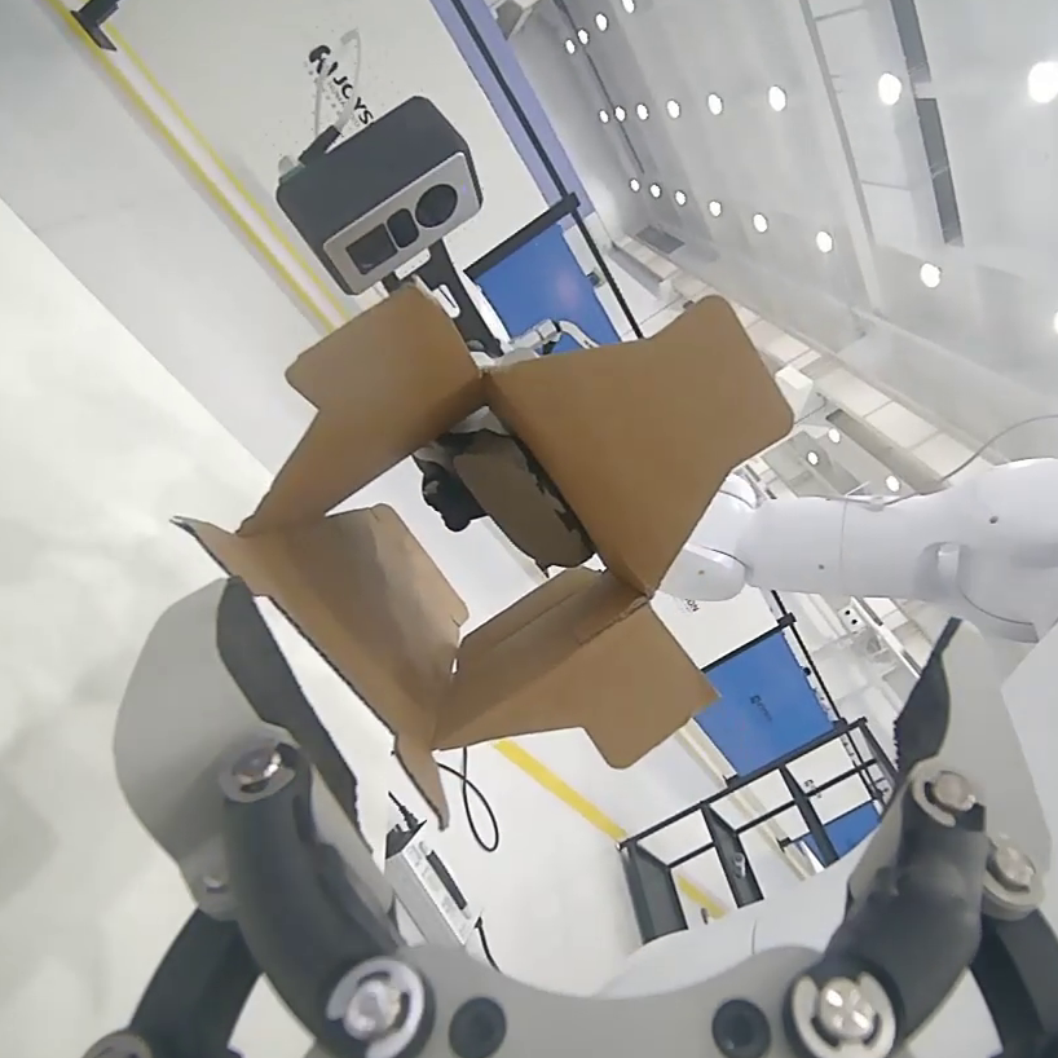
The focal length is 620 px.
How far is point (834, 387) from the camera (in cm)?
579.4
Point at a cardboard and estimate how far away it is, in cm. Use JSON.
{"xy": [639, 428], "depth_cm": 15.2}
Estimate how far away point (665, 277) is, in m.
6.09
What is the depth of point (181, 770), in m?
0.08
